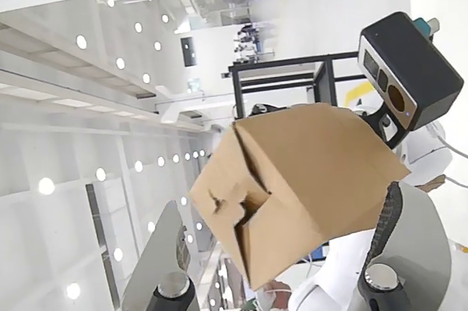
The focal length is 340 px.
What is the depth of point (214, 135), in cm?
689.1
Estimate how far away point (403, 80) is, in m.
0.196
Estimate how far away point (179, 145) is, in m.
6.836
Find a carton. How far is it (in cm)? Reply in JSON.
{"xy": [302, 176], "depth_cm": 19.6}
